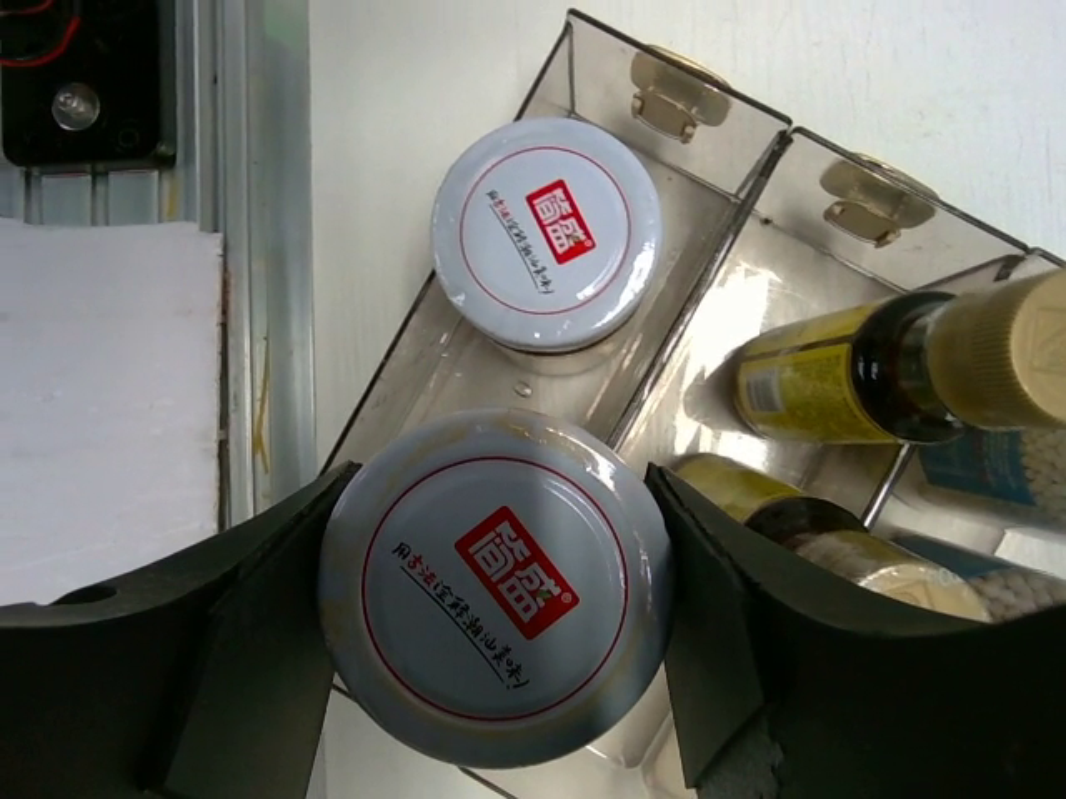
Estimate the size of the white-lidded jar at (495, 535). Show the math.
True size ≈ 5.8 cm
Endpoints: (495, 410), (495, 766)
Apparent size = 766 - 410 = 356 px
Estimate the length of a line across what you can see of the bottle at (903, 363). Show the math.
True size ≈ 3.4 cm
Endpoints: (894, 297), (914, 441)
Apparent size = √((914 - 894)² + (441 - 297)²) = 145 px
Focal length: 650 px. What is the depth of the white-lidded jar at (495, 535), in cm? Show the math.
Depth = focal length · true size / apparent size = 650 · 5.8 / 356 = 10.6 cm
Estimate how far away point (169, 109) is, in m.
0.271
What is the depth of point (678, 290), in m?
0.261
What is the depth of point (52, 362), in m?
0.272
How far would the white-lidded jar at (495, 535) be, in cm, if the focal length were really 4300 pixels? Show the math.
Depth = focal length · true size / apparent size = 4300 · 5.8 / 356 = 70.1 cm
